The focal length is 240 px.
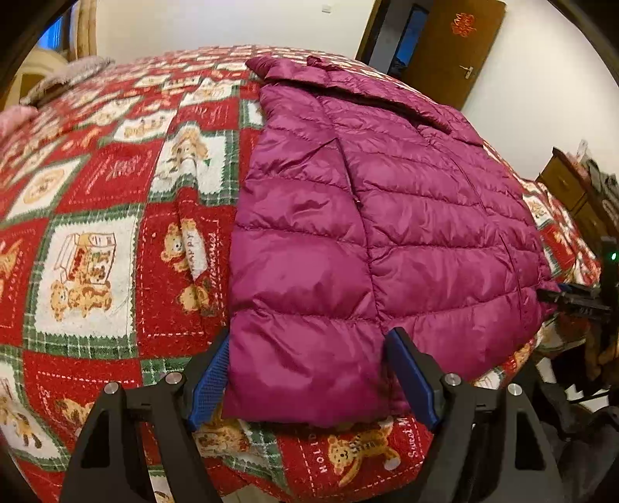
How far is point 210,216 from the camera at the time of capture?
4.96 inches

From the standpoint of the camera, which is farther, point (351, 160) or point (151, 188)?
point (351, 160)

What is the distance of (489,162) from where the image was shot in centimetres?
29.3

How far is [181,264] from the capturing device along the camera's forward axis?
0.11 metres

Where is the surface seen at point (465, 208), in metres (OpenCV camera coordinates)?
(0.137, -0.053, 0.179)

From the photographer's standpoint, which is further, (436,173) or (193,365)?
(436,173)

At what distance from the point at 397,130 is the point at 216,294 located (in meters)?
0.25

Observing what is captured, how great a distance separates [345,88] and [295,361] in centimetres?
30.1

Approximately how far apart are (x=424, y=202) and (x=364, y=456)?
17.6 centimetres

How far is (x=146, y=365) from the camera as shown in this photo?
85 mm

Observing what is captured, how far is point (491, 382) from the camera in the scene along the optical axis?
0.431 feet

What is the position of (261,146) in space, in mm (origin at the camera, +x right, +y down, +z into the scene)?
(-36, -86, 152)

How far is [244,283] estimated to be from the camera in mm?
106

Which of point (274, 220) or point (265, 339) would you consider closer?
point (265, 339)

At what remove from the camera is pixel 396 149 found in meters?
0.20

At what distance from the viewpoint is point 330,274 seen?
0.390ft

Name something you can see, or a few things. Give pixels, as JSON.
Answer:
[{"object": "grey pillow", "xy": [62, 81]}, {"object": "bed", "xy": [96, 240]}, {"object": "brown wooden door", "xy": [457, 50]}, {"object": "wooden dresser", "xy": [572, 190]}]

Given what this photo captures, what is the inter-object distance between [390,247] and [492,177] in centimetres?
26.3
